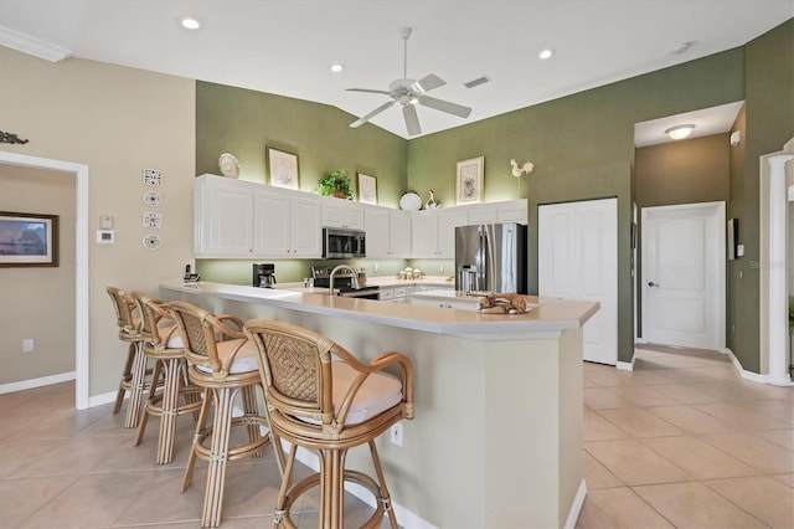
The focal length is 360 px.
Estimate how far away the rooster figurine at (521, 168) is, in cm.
536.7
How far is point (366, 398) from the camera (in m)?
1.485
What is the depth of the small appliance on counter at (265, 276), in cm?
438.7
